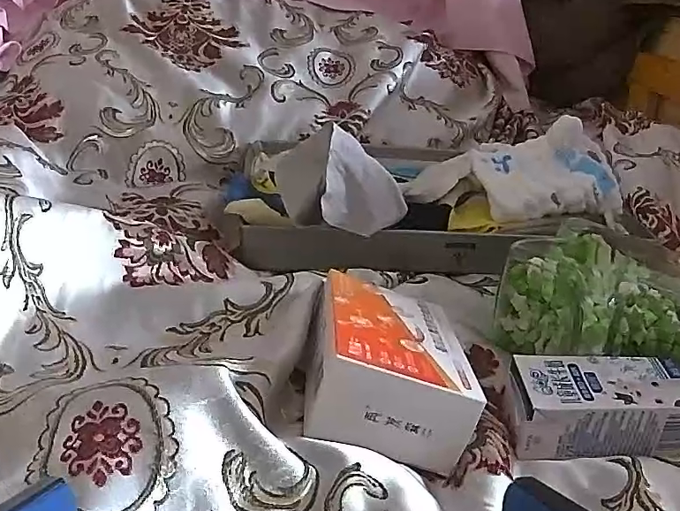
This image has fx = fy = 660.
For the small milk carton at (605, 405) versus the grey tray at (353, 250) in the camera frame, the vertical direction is down.
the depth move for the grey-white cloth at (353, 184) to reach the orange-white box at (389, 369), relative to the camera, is closer
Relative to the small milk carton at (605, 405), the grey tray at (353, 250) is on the left in the image.
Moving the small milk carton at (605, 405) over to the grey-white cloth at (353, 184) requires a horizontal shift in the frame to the left.
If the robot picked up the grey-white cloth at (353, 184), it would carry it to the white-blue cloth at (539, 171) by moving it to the right in the frame.
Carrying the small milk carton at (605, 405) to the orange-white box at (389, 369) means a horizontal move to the left in the frame.
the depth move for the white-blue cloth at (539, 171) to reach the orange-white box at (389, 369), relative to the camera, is closer
